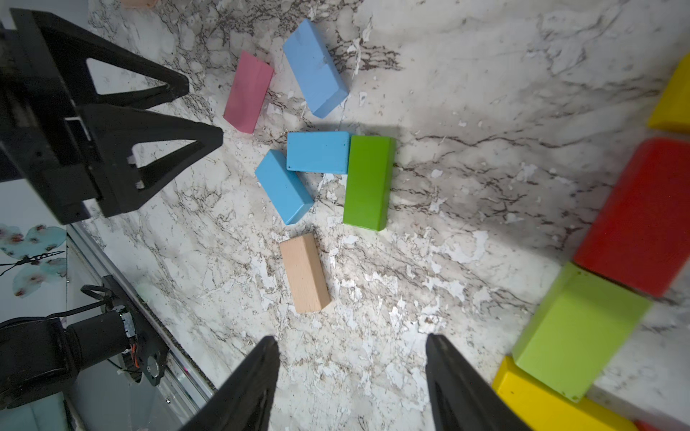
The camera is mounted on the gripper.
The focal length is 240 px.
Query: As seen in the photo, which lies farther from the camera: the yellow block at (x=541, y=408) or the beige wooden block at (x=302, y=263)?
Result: the beige wooden block
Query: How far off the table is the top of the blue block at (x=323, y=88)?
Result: 0.6 in
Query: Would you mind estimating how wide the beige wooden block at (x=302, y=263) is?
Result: 1.2 in
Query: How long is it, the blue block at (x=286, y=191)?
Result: 2.4 in
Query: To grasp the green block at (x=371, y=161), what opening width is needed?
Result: 1.2 in
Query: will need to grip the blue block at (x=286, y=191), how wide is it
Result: 1.2 in
